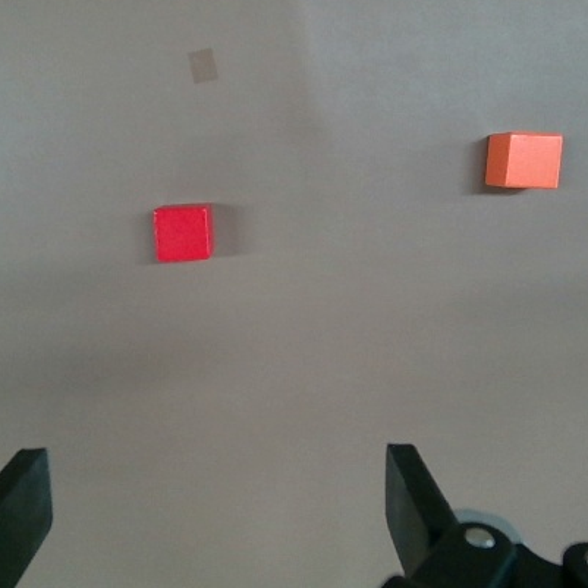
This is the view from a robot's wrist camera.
From this photo, how wide is the red block at [182, 225]?
(1) 0.052 m
(2) 0.081 m
(3) 0.021 m
(4) 0.033 m
1

